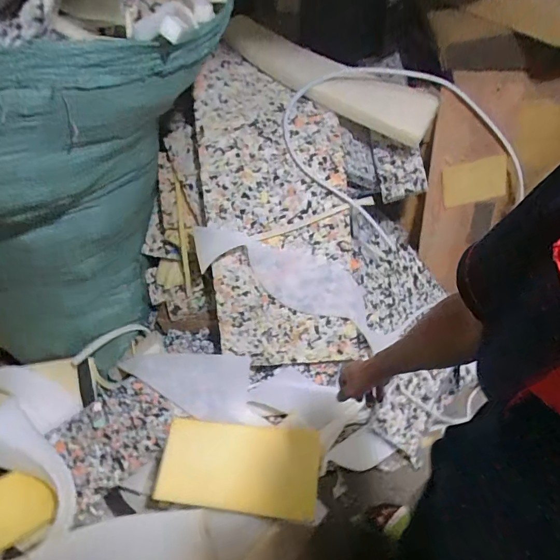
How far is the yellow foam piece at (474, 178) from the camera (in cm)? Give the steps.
Endpoints: (442, 187), (507, 175)
Real span: about 23.0 cm
Apparent span = sqrt((507 - 442)^2 + (187 - 175)^2) = 66 px
Focal length: about 410 px
Distance = focal length * real span / apparent span = 410 * 23.0 / 66 = 142.9 cm
